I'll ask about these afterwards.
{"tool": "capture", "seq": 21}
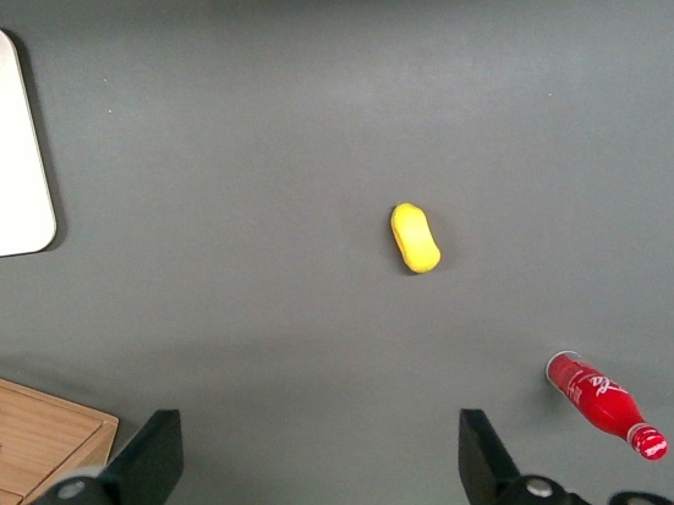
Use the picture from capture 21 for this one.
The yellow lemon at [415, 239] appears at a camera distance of 21.3 inches.
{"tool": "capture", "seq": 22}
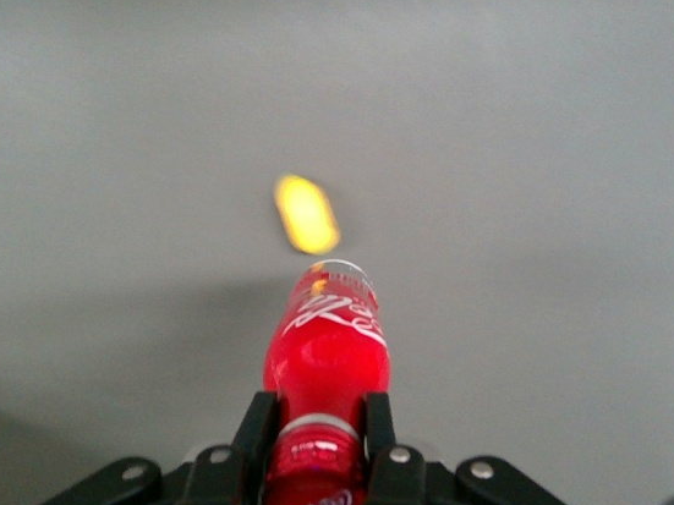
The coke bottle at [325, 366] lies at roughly 6.0 inches from the camera.
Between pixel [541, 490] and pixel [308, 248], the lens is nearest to pixel [541, 490].
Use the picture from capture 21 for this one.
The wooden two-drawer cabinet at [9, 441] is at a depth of 20.0 inches.
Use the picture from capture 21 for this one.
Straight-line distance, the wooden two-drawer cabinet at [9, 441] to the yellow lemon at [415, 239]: 19.5 inches.
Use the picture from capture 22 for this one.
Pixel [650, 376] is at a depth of 24.5 inches.
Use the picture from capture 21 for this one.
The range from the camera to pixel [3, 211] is 22.9 inches.
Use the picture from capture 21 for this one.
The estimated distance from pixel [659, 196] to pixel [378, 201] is 13.9 inches.
